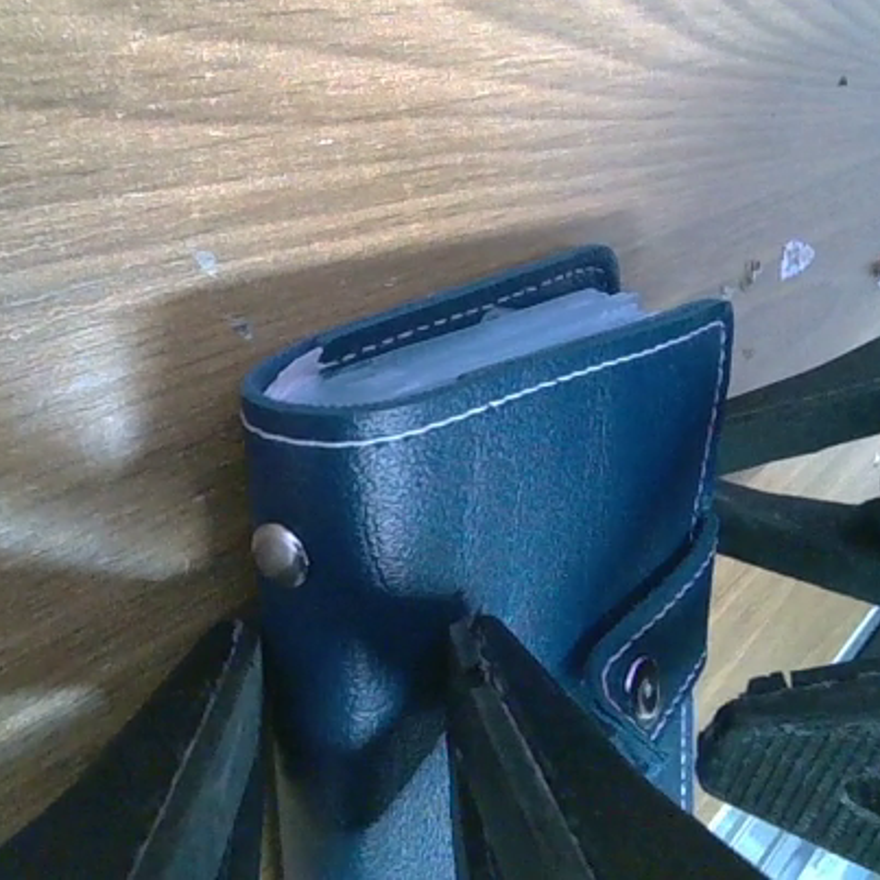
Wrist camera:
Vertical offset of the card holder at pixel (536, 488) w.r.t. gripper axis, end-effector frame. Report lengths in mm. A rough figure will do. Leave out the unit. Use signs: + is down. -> -18
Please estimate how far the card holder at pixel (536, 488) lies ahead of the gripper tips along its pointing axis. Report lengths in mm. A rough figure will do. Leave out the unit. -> 9
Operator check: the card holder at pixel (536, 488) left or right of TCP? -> right
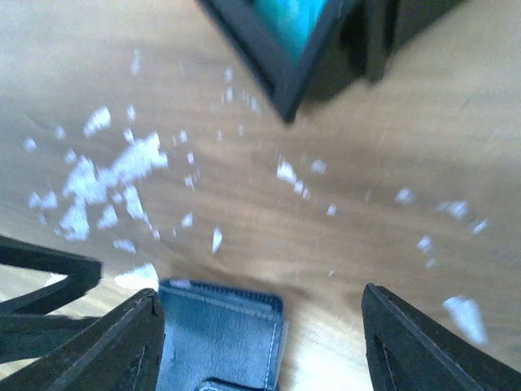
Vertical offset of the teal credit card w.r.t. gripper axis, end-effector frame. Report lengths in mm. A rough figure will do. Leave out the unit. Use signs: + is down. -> -83
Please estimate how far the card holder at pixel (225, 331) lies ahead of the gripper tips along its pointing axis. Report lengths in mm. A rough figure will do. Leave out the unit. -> 45
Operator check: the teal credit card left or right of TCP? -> right
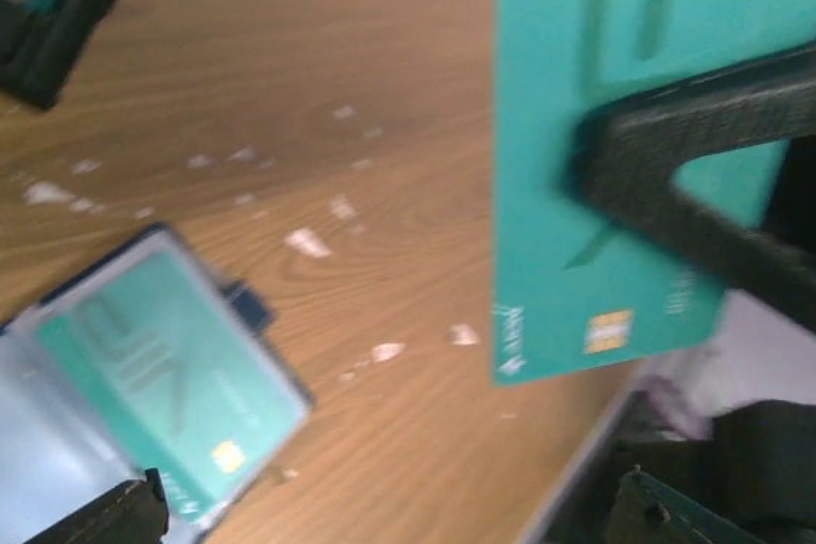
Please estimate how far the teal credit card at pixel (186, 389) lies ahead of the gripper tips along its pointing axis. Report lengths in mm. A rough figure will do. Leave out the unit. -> 104
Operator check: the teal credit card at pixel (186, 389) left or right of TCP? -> left
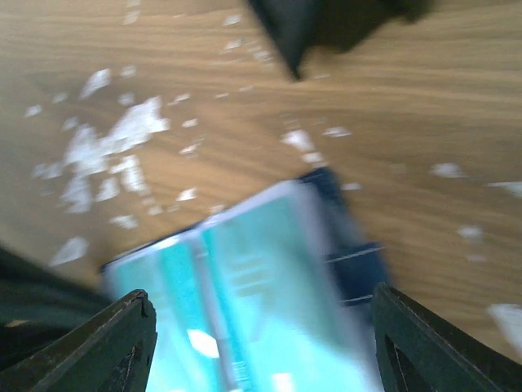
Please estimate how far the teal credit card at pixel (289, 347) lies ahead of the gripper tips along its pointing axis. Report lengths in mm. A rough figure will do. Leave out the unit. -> 20
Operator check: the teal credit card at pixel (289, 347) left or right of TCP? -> right
